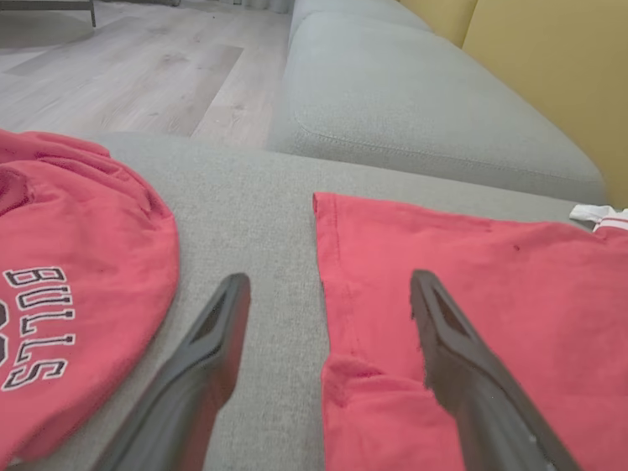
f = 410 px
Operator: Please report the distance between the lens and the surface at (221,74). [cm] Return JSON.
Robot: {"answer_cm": 182.7}
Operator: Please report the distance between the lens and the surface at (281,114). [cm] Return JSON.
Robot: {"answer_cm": 69.9}
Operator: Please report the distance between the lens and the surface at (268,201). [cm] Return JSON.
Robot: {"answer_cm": 35.0}
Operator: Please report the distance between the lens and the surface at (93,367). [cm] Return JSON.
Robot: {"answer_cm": 18.5}
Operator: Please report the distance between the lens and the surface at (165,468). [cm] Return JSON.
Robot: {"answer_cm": 6.1}
